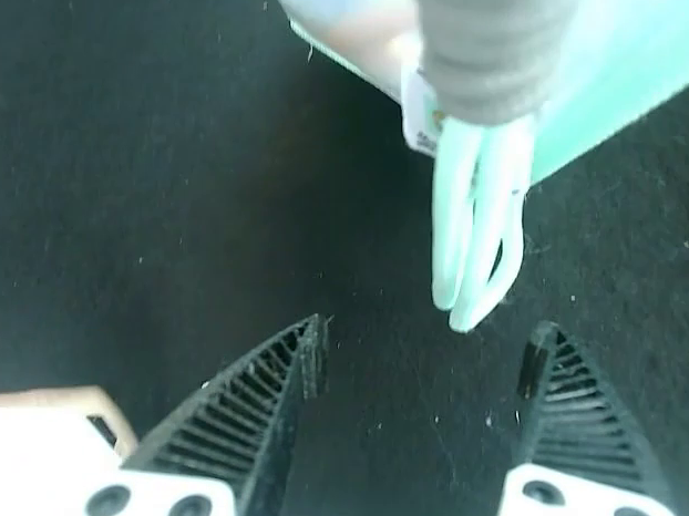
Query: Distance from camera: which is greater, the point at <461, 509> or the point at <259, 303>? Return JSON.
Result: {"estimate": "point at <259, 303>"}
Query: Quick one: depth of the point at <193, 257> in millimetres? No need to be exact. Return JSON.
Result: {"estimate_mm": 236}
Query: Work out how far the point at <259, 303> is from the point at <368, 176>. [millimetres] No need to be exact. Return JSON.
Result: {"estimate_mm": 76}
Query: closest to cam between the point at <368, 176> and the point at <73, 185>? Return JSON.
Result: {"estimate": "point at <368, 176>"}
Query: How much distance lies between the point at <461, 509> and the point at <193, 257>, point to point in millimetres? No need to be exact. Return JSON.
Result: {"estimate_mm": 156}
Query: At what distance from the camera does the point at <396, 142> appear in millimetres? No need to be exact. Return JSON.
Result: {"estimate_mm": 233}
